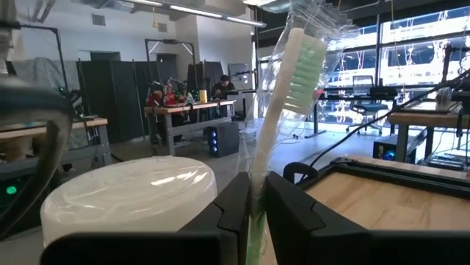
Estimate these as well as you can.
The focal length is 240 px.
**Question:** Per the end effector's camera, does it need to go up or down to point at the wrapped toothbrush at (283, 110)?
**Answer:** up

